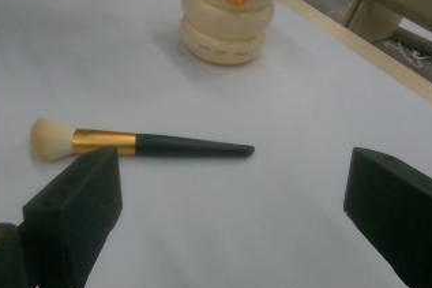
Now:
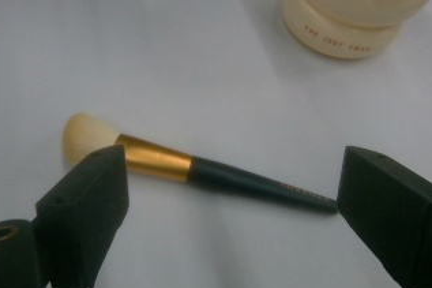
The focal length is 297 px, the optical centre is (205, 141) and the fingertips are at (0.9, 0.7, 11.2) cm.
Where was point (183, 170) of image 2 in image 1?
[131, 144]
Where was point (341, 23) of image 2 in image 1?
[223, 39]
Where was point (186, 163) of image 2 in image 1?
[131, 138]
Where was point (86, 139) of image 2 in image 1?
[52, 139]
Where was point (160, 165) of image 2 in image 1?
[112, 144]
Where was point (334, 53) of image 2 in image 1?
[225, 61]
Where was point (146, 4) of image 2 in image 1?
[77, 47]
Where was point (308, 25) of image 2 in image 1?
[202, 44]
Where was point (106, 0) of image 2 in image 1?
[44, 47]
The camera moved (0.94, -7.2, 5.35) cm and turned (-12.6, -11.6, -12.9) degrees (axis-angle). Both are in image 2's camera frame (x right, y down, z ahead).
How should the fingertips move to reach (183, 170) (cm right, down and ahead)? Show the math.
In image 1: (131, 144)
Lens distortion: small
Without the rotation = (131, 144) rotated by (12.6, 11.6, 12.9) degrees = (200, 69)
Disparity in y = 69 - 170 = -101 px
Pixels from centre = 69 - 141 = -72 px
Depth = (focal length · move down - pixels from centre · move ahead) / disparity = (297 · (-7.2) - (-72) · 5.35) / (-101) = (-2138.4 - (-385.2)) / (-101) = -1753.2 / (-101) = 17.4 cm
Right of the camera = (x - centre x) · depth / focal length = (183 - 205) · 17.4 / 297 = -1.3 cm
Down from the camera = (y - centre y) · depth / focal length = (170 - 141) · 17.4 / 297 = 1.7 cm
From the fingertips = (right, down, depth) - fingertips = (-1.3, 1.7, 17.4) - (0.9, 0.7, 11.2) = (-2.2, 1.0, 6.2) cm
Would closing now pinch that exact spot? no
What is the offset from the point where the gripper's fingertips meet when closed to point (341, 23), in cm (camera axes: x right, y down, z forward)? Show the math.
In image 1: (223, 39)
Lens distortion: small
Without the rotation = (223, 39) rotated by (12.6, 11.6, 12.9) degrees = (325, -32)
Disparity in y = -32 - 23 = -55 px
Pixels from centre = -32 - 141 = -173 px
Depth = (focal length · move down - pixels from centre · move ahead) / disparity = (297 · (-7.2) - (-173) · 5.35) / (-55) = (-2138.4 - (-925.55)) / (-55) = -1212.85 / (-55) = 22.1 cm
Right of the camera = (x - centre x) · depth / focal length = (341 - 205) · 22.1 / 297 = 10.1 cm
Down from the camera = (y - centre y) · depth / focal length = (23 - 141) · 22.1 / 297 = -8.8 cm
From the fingertips = (right, down, depth) - fingertips = (10.1, -8.8, 22.1) - (0.9, 0.7, 11.2) = (9.2, -9.5, 10.9) cm
Would closing now pinch that exact spot? no
